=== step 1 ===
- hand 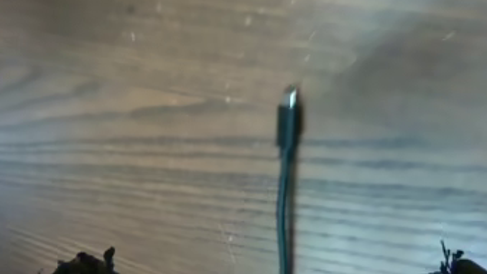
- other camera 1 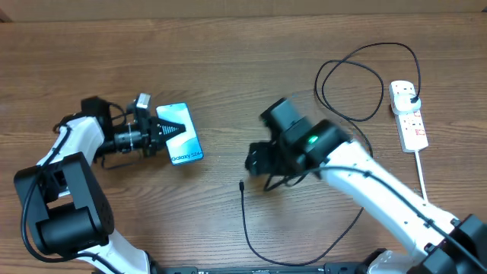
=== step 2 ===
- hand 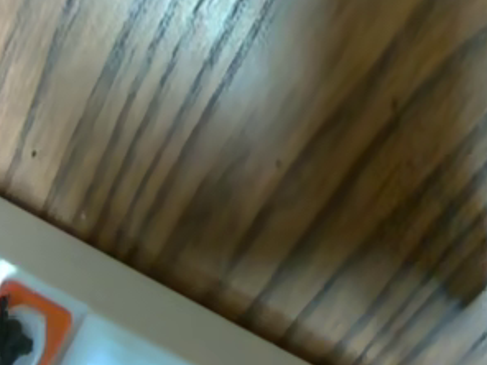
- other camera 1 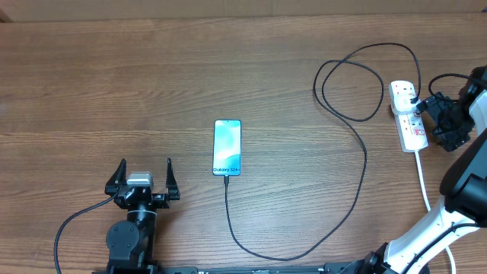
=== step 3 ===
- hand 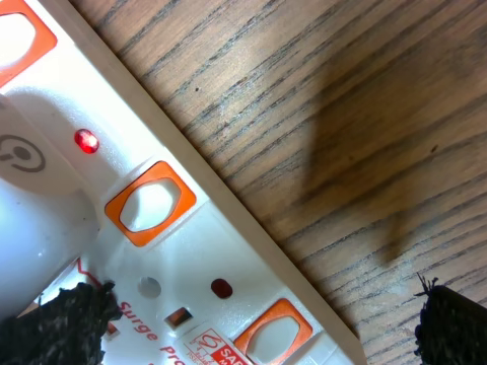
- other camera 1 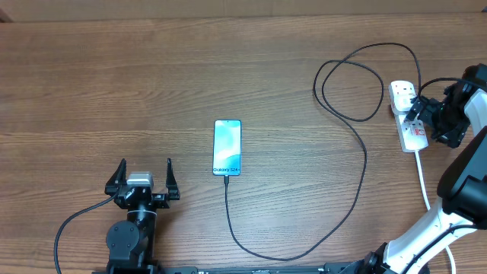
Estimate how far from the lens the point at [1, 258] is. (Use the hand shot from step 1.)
That's 15.7 in.
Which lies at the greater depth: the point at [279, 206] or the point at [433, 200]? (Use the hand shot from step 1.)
I think the point at [279, 206].
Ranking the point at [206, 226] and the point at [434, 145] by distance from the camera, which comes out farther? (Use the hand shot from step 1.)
Probably the point at [206, 226].
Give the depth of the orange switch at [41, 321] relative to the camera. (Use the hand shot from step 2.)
About 4.2 in.
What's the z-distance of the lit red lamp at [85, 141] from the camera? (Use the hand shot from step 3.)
Around 3.6 in.
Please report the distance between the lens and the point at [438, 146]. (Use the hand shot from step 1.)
Somewhere near 8.1 in.
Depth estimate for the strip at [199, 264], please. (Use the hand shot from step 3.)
The depth is 3.8 in.
